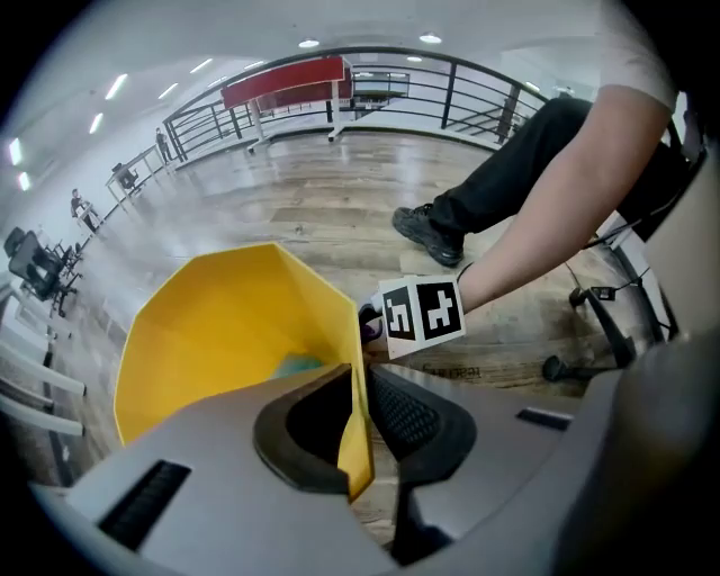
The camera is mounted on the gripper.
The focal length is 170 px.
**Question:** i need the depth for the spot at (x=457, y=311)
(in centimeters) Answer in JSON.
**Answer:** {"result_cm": 16.1}

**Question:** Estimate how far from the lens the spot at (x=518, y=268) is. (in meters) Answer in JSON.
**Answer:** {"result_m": 0.151}

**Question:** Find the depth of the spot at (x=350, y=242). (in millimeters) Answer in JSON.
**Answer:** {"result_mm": 551}

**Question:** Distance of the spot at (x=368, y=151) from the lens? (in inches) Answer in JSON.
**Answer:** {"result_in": 43.3}

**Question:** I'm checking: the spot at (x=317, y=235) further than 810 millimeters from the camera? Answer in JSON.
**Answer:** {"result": false}

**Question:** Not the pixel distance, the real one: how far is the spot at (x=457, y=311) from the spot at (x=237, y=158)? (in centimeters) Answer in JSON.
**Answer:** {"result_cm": 227.3}

